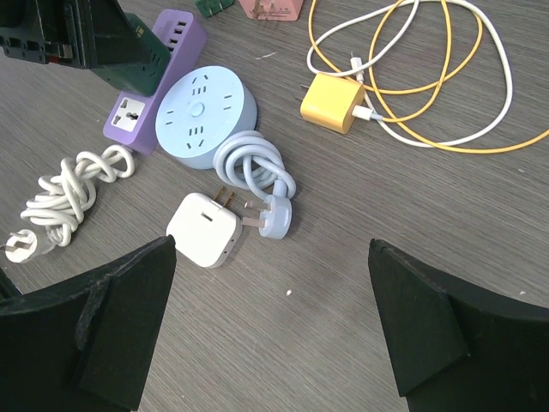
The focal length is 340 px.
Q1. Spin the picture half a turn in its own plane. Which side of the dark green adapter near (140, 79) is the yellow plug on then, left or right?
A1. Left

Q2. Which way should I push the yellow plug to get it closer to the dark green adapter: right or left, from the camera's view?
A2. Left

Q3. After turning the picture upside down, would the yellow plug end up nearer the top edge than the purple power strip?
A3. Yes

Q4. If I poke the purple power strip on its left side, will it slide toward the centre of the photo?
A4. Yes

